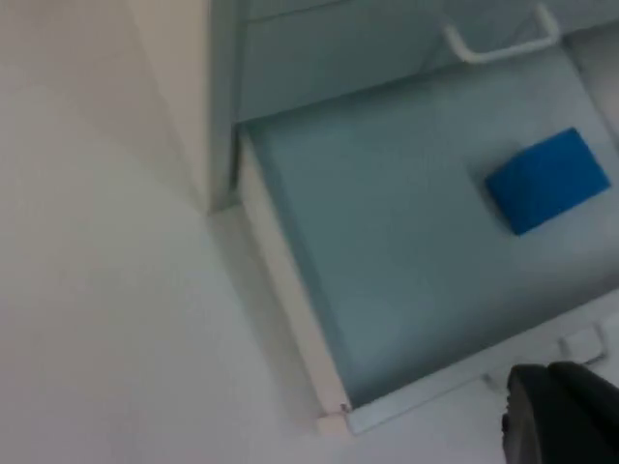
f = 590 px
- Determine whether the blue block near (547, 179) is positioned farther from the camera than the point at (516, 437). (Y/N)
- Y.
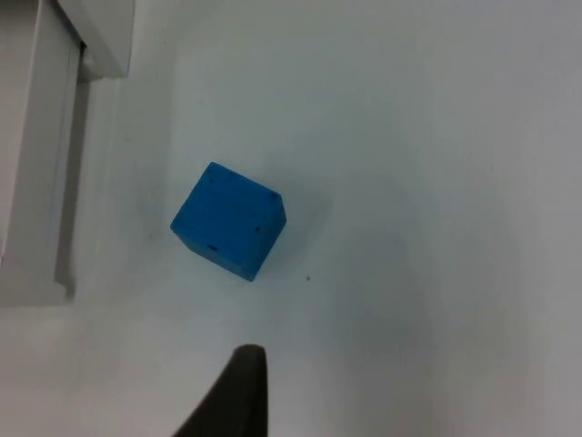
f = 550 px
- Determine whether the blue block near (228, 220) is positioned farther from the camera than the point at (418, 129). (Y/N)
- N.
